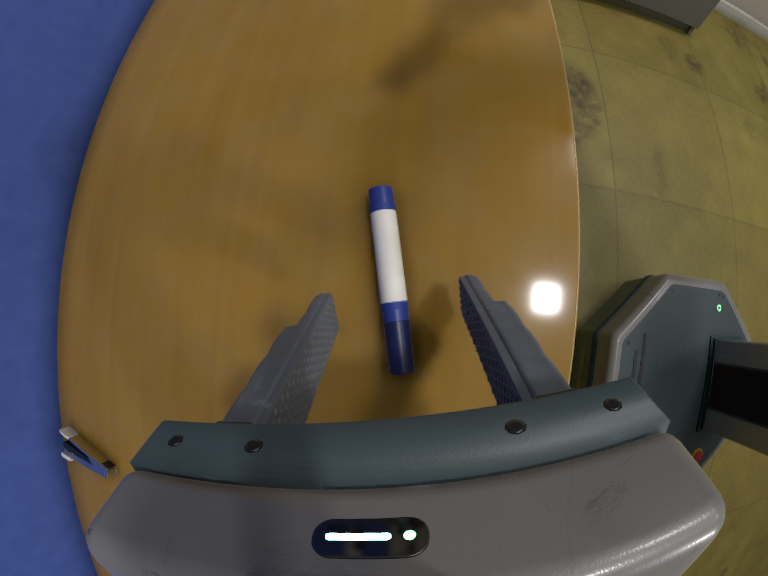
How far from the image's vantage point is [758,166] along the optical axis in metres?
0.82

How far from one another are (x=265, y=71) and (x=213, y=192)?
13.1 cm

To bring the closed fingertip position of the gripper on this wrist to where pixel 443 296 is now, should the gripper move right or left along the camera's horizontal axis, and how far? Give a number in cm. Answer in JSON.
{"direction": "right", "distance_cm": 3.4}

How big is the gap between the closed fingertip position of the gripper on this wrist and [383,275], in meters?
0.03

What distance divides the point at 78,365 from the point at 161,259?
0.19 m

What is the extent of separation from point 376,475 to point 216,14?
0.49 m

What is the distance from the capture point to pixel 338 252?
0.845ft

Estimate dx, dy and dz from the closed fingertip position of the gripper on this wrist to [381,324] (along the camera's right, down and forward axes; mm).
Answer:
(-10, 17, 41)

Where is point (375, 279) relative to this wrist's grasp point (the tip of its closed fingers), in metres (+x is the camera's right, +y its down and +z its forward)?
(-0.014, -0.015, 0.044)

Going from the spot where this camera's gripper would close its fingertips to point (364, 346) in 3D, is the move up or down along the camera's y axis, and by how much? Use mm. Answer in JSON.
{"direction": "down", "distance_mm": 33}

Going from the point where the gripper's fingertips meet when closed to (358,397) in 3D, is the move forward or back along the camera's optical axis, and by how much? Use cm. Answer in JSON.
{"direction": "forward", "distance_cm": 4.0}

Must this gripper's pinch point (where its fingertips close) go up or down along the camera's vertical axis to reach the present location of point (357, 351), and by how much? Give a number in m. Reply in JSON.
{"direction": "down", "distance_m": 0.037}

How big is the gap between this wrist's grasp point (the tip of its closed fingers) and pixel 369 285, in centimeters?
4.9

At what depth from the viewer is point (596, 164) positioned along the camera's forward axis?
0.94 m

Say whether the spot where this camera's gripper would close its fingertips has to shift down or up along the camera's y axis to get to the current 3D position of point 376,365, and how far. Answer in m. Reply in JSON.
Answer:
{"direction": "down", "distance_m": 0.047}

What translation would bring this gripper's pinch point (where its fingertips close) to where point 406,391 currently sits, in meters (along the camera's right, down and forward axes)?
(0.008, 0.065, 0.035)

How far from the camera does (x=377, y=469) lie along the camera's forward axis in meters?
0.06

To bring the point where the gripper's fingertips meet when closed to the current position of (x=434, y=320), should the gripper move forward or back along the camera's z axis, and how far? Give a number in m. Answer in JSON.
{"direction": "forward", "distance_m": 0.036}

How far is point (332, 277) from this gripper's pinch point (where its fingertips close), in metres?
0.07

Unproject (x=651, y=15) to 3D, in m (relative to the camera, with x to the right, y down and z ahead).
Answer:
(1.226, -1.249, 0.911)
